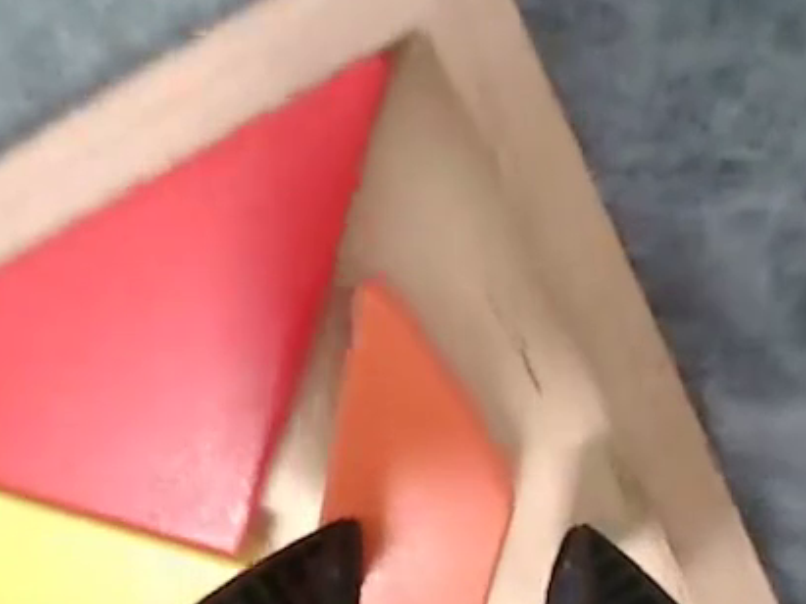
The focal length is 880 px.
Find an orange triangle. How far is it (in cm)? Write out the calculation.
Position in the image: (424, 501)
Edges: (325, 507), (505, 536)
Apparent size = √((505 − 325)² + (536 − 507)²) = 182 px
Actual size ≈ 2.7 cm
Depth = focal length × actual size / apparent size = 880 × 2.7 / 182 = 13.1 cm
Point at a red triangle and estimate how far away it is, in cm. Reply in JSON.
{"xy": [142, 385], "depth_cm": 12.2}
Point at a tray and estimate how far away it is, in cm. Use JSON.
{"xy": [630, 393], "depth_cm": 11.2}
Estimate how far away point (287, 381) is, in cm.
12.1
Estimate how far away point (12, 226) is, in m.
0.11
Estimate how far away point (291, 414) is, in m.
0.13
